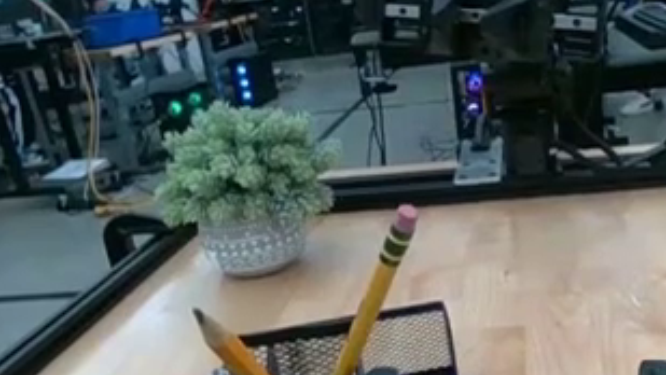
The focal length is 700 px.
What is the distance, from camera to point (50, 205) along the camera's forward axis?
4880 mm

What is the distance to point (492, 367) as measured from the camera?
42.2cm

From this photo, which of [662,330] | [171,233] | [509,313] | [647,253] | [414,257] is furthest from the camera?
[171,233]

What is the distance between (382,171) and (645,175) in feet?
1.04

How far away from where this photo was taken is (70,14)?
15.982 ft

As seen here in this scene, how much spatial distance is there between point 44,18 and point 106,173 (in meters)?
0.99

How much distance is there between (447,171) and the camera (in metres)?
0.80

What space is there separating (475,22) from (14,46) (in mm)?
4406

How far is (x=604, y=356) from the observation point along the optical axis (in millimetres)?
410

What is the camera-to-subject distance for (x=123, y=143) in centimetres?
509.7

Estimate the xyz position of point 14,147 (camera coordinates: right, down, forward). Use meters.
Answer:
(-1.961, -0.227, 4.798)

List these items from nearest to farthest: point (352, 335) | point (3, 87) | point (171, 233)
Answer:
point (352, 335) < point (171, 233) < point (3, 87)

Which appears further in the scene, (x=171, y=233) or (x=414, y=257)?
(x=171, y=233)

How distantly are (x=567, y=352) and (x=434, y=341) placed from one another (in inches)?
3.61

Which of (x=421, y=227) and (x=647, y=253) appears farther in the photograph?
(x=421, y=227)

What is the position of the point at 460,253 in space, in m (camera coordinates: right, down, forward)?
(0.114, 0.059, 0.615)

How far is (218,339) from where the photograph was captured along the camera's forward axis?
195 mm

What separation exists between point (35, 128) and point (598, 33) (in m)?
4.98

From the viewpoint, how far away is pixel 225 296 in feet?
2.02

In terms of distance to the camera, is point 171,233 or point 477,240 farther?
point 171,233

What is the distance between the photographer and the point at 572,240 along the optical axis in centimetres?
59.7

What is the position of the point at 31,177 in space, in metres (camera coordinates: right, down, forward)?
(-1.928, -0.041, 4.949)

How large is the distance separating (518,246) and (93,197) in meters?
4.35
